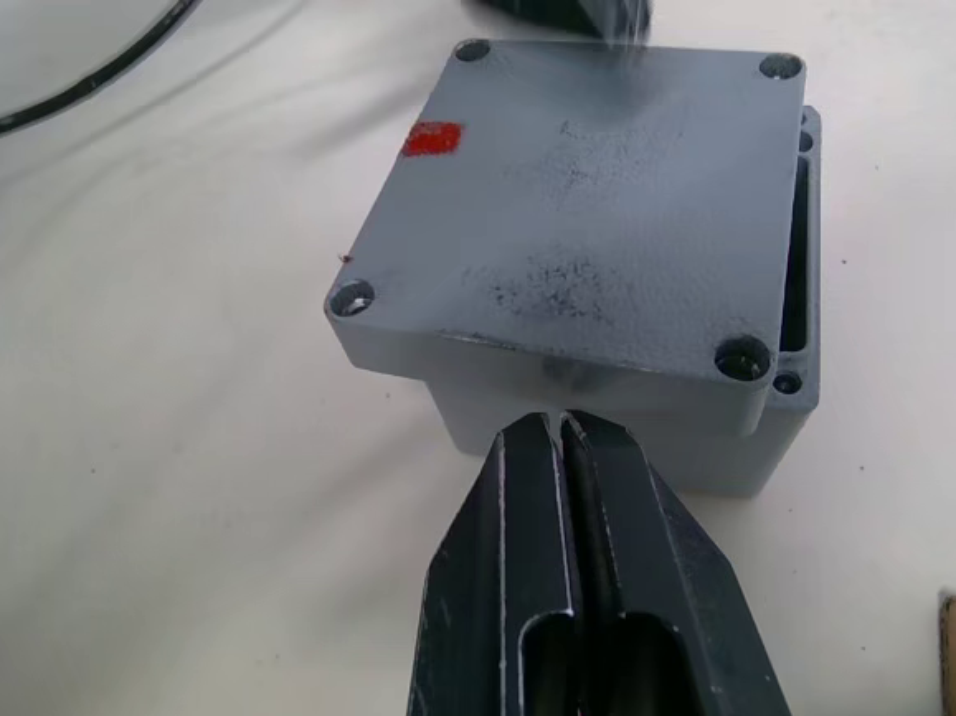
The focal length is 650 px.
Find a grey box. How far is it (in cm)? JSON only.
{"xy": [588, 238], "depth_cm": 10.6}
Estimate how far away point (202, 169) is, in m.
0.22
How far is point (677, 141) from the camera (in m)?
0.12
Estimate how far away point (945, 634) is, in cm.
12.1
